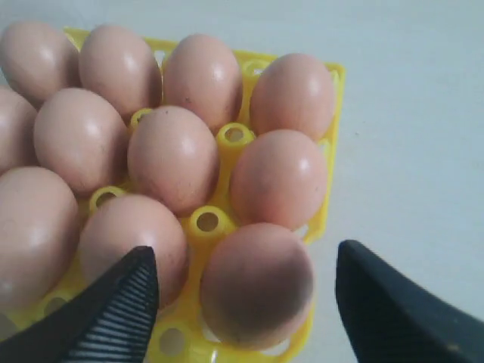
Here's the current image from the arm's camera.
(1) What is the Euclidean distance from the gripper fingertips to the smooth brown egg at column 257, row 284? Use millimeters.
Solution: Distance is 8 mm.
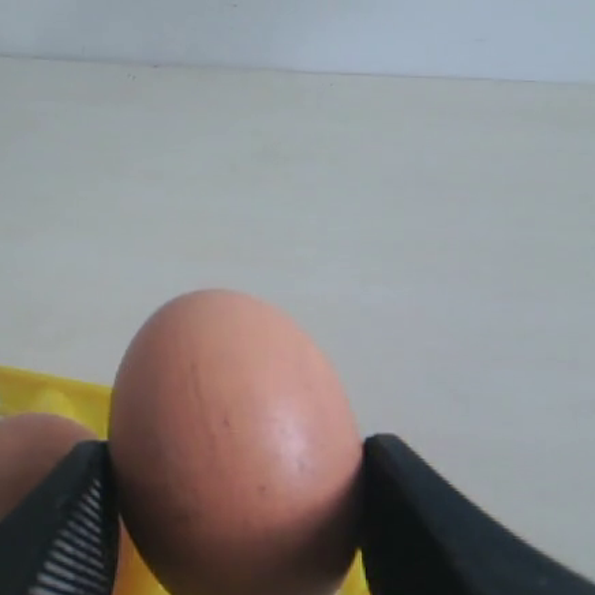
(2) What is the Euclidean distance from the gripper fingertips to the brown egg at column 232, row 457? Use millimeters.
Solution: Distance is 27 mm.
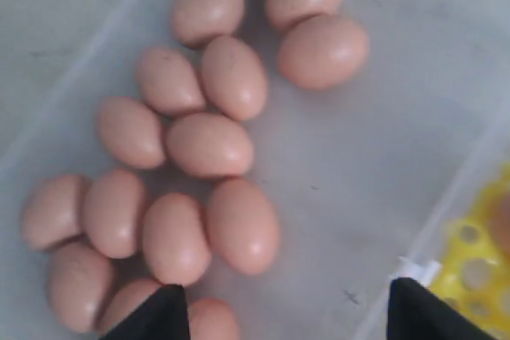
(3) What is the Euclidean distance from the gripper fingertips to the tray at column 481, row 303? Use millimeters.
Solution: Distance is 140 mm.
